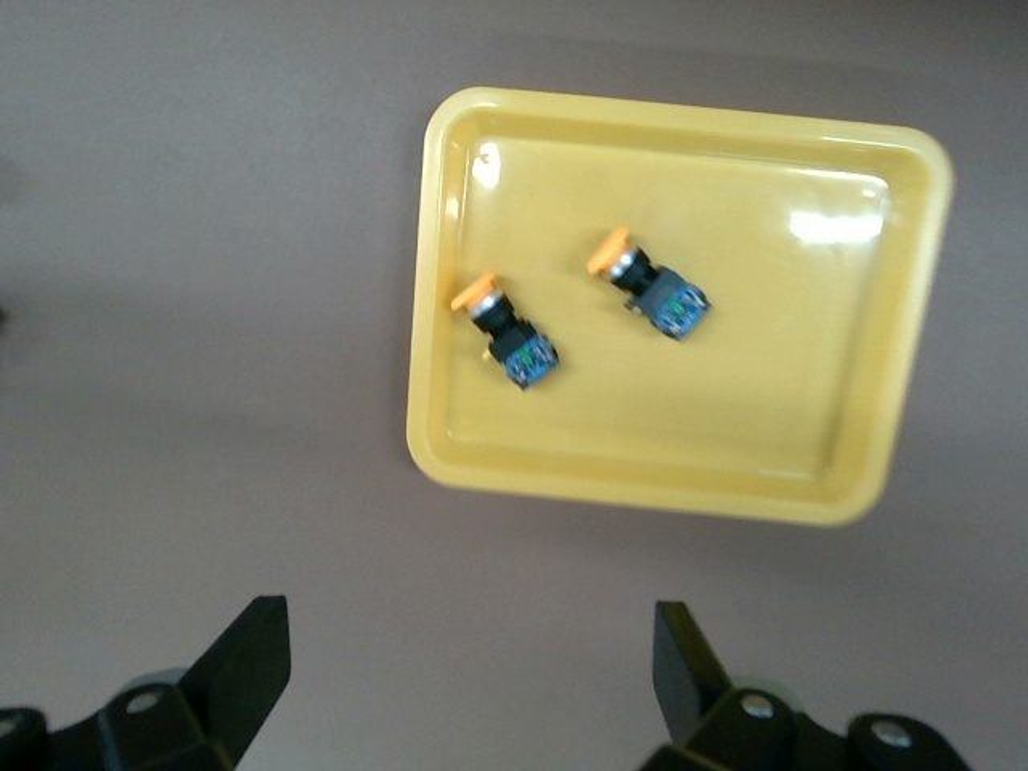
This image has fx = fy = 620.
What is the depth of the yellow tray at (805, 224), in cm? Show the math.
Physical size ≈ 34.0 cm
Edge pixels: (416, 281), (917, 331)
Apparent size = sqrt((917 - 416)^2 + (331 - 281)^2) = 503 px
Depth = focal length * physical size / apparent size = 620 * 34.0 / 503 = 41.9 cm
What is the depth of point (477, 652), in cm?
49.8
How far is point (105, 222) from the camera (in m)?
0.440
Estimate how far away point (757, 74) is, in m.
0.405
